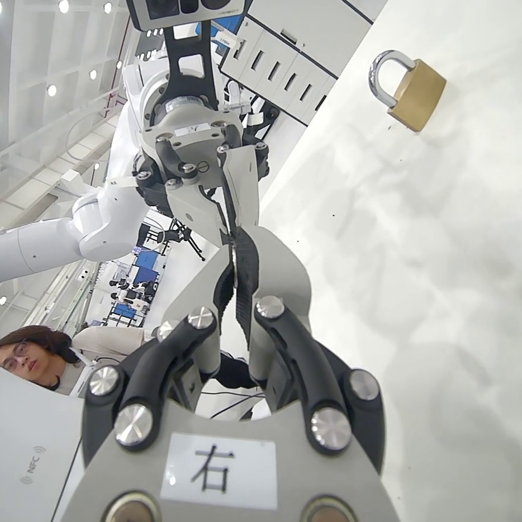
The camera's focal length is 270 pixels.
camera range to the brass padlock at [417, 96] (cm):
19.9
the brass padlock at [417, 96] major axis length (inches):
2.3
